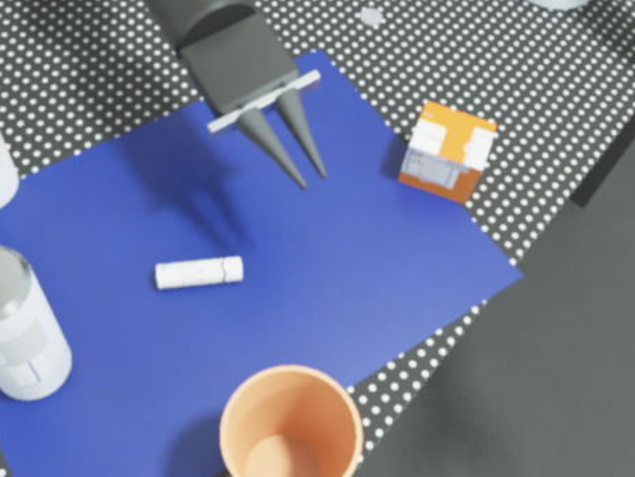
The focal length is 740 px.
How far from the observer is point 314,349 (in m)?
0.569

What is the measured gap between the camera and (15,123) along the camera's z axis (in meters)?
0.652

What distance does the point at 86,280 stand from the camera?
1.904 feet

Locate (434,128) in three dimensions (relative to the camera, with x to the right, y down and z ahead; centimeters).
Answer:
(9.8, -9.2, 62.7)

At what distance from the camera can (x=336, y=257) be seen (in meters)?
0.613

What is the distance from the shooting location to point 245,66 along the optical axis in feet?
1.693

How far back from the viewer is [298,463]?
52.0 centimetres

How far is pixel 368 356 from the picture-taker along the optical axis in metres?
0.571

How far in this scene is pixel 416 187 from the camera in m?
0.657

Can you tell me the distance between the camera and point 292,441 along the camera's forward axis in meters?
0.527
